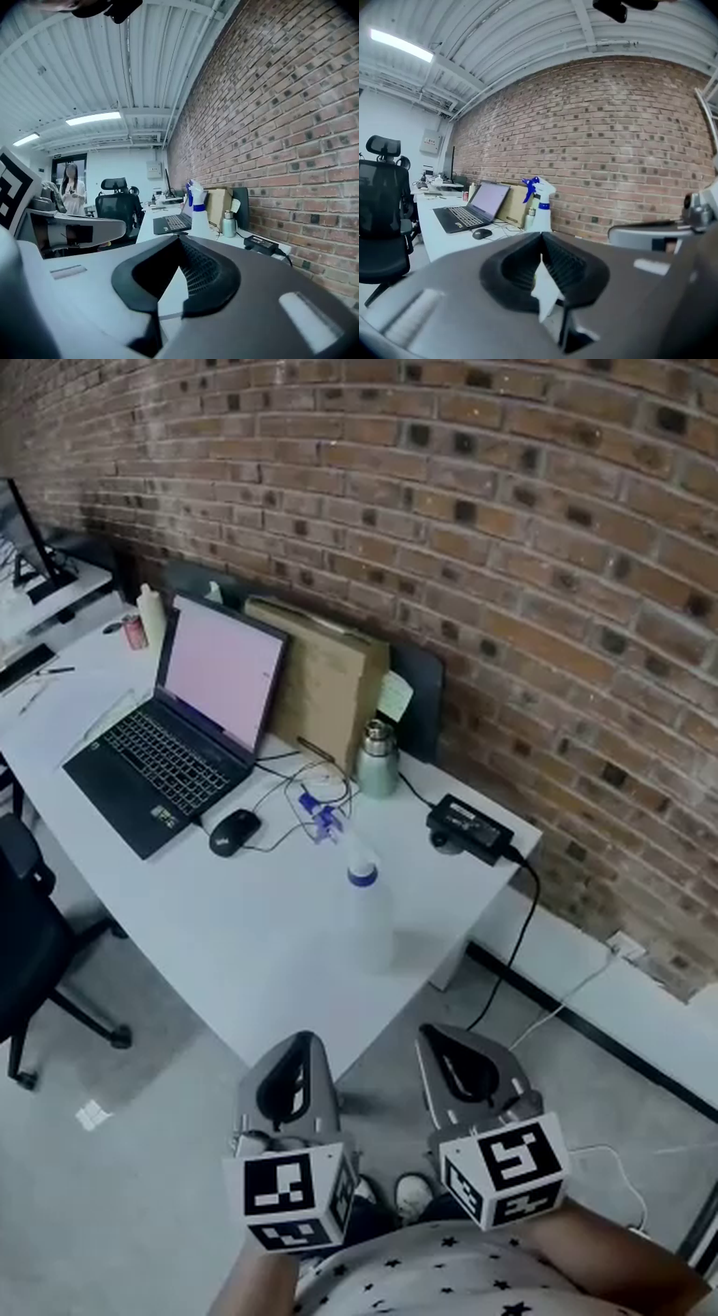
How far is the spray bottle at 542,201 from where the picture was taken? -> Roughly 275 millimetres.
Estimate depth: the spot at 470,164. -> About 1465 millimetres.
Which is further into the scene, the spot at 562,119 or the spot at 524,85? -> The spot at 524,85, by depth.
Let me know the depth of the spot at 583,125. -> Maybe 720 millimetres.
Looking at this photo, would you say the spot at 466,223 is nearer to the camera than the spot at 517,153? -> yes
